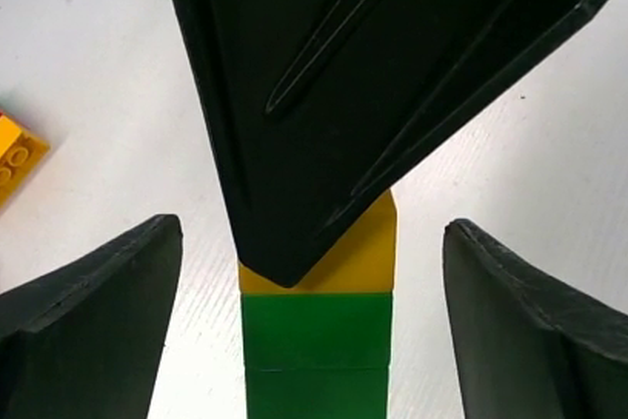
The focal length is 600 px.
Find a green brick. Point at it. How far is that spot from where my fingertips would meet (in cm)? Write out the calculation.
Where the fingertips would meet: at (306, 230), depth ~ 14.9 cm
Green brick: at (293, 330), depth ~ 12.9 cm
Forward = object depth - fingertip depth = 12.9 - 14.9 = -2.0 cm
Right of the fingertips ~ -0.2 cm
Down from the fingertips ~ 1.9 cm
Total distance = sqrt(forward**2 + right**2 + down**2) = sqrt((-2.0)**2 + (-0.2)**2 + 1.9**2) = 2.8 cm
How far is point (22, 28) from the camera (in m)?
0.422
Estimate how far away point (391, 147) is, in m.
0.100
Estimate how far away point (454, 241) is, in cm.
13.5
